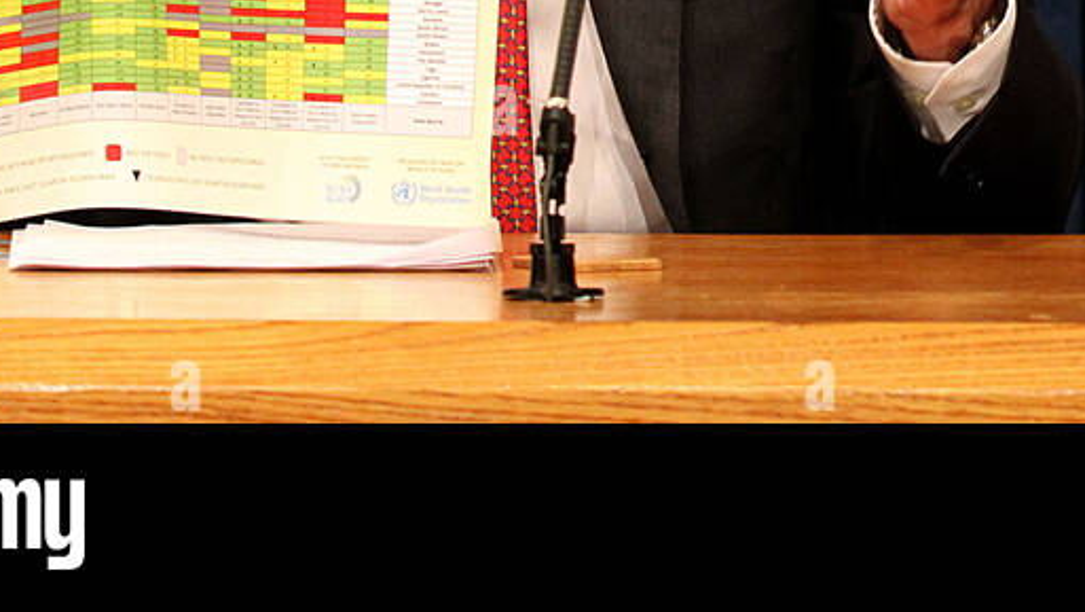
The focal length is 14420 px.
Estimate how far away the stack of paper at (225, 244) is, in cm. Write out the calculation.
Endpoints: (8, 244), (501, 244)
Physical span ≈ 17.9 cm
Span in the image = 501 − 8 = 493 px
Distance from the camera = focal length × physical span / span in the image = 14420 × 17.9 / 493 = 523.6 cm
